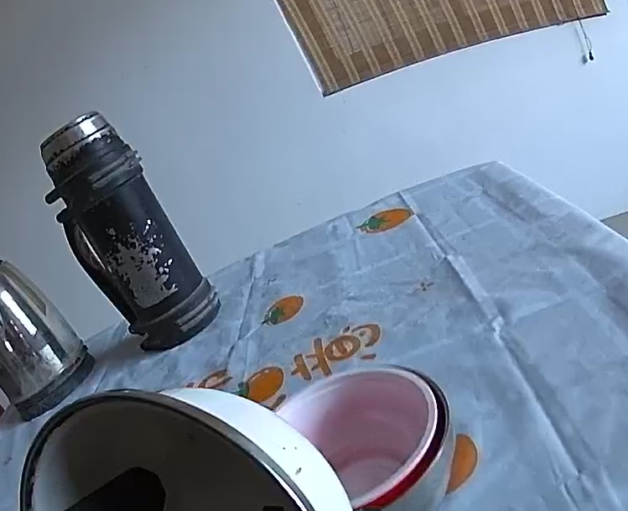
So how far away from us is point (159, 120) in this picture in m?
It's roughly 1.86 m from the lens.
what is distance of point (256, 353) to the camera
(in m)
Estimated at 0.55 m.
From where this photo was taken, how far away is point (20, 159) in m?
It's about 1.89 m away.
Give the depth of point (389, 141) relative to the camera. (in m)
Depth: 1.89 m.
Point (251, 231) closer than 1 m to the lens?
no
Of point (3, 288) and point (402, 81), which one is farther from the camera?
Point (402, 81), by depth.
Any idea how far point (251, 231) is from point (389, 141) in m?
Estimated: 0.63 m.
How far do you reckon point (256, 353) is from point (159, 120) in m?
1.54 m
